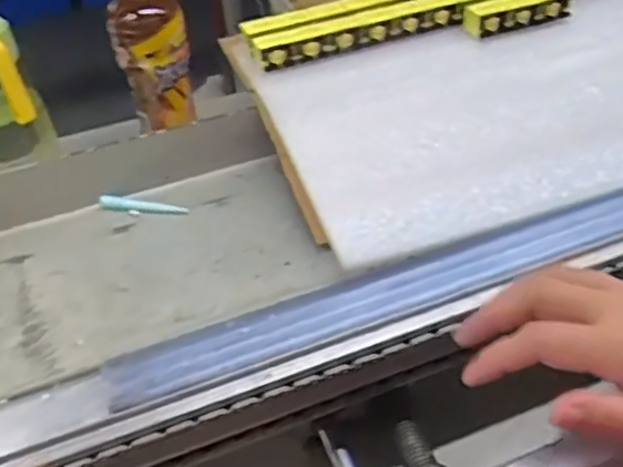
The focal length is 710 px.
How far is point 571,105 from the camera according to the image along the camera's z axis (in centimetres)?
54.3

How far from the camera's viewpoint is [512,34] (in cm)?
57.4

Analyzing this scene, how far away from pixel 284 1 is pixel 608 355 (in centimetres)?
52.6

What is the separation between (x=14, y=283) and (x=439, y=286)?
28.7cm

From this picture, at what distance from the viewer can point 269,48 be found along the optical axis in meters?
0.557

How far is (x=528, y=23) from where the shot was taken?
0.588 m

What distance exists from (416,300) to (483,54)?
0.228 metres

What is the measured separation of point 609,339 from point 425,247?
15.0cm

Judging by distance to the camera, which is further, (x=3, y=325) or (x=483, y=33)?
(x=483, y=33)

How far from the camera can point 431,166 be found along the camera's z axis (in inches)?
19.95

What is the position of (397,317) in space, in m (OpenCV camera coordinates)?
(0.053, 0.052, 0.445)

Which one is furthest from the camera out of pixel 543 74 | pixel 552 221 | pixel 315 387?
pixel 543 74

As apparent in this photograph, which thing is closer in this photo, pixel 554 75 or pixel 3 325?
pixel 3 325

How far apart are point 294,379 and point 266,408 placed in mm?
24

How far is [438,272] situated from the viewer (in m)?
0.461

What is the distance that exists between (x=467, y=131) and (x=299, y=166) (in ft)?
0.429

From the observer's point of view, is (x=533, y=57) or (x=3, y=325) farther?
(x=533, y=57)

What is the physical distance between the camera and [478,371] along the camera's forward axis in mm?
367

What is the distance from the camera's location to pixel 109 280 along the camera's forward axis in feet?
1.607

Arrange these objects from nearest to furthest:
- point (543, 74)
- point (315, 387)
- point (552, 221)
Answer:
point (315, 387) < point (552, 221) < point (543, 74)

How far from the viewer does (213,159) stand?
1.838 ft

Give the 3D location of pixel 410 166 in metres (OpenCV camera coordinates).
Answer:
(0.071, -0.048, 0.505)

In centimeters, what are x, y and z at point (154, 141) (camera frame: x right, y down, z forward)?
(-11.7, -6.9, 53.3)
